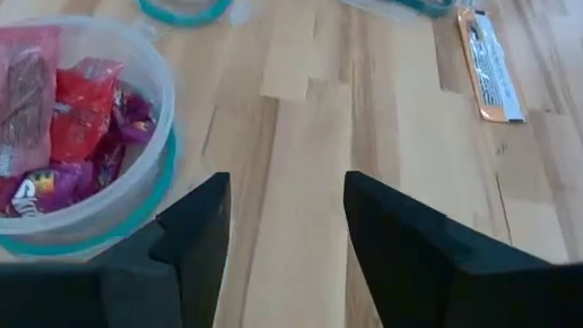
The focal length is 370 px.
Q: From the jaws, how far left or right is the long wrapped bar in inches?
A: It comes to 9.8 inches right.
Q: Question for the scene: gripper goes 6 inches ahead in its facing direction — is the long wrapped bar still beyond it?
A: Yes
